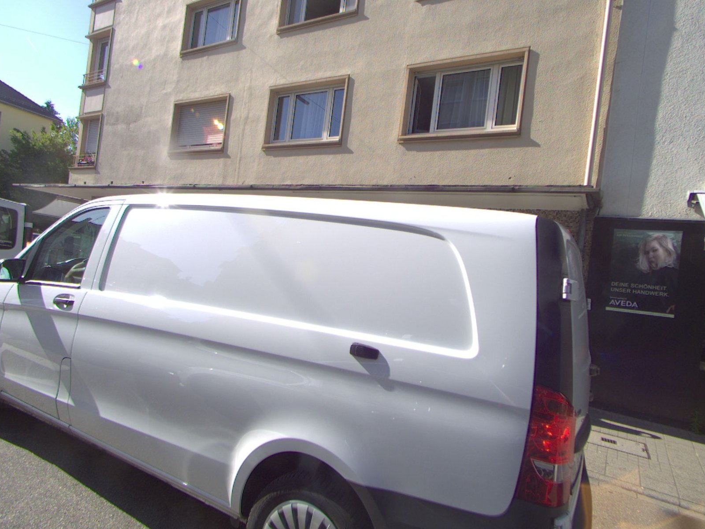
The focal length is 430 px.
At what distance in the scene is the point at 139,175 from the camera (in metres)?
13.3

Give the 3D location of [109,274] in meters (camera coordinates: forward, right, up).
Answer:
(2.77, -1.54, -0.06)

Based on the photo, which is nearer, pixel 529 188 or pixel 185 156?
pixel 529 188

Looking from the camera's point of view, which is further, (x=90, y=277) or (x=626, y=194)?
(x=626, y=194)

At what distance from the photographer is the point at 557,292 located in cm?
148

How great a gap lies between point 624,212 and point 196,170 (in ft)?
33.0

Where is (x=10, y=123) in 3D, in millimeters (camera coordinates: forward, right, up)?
(39842, -30760, 12175)

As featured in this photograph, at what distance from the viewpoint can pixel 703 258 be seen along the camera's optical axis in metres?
5.92

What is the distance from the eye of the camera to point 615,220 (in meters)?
6.47

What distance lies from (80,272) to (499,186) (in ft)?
17.9

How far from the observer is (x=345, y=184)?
9.26 metres

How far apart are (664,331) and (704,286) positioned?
0.78 m

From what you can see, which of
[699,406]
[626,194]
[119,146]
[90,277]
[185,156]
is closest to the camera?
[90,277]

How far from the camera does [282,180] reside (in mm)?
10220

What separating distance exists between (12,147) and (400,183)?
4553 centimetres

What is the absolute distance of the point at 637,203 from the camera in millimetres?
6446

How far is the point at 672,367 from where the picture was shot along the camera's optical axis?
600 cm

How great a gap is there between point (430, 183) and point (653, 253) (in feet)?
12.3

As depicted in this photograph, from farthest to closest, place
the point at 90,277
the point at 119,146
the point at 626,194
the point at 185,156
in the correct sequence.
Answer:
the point at 119,146 > the point at 185,156 > the point at 626,194 > the point at 90,277

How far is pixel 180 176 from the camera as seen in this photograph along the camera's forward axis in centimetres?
1222

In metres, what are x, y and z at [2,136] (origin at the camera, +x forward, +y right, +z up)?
(39.41, -31.17, 10.94)

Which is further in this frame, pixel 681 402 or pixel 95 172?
pixel 95 172

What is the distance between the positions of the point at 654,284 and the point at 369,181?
521 cm
